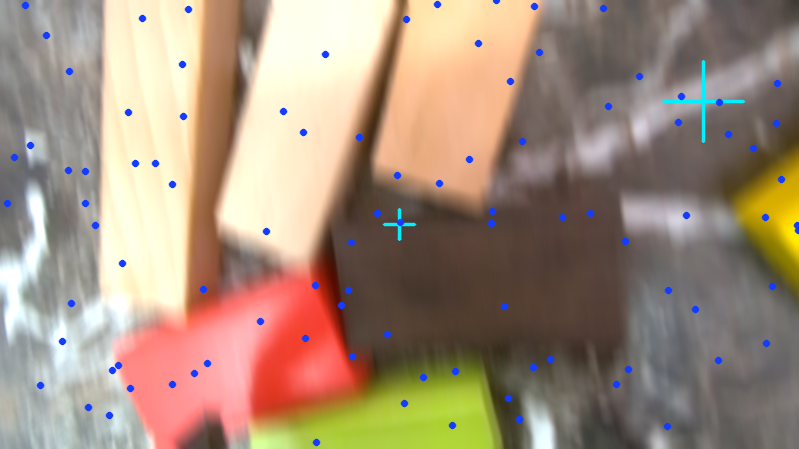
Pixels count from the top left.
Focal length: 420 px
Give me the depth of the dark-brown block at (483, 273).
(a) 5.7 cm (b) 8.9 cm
b
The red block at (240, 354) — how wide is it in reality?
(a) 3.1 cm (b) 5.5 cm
a
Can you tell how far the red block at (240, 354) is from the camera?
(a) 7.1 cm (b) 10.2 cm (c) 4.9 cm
b
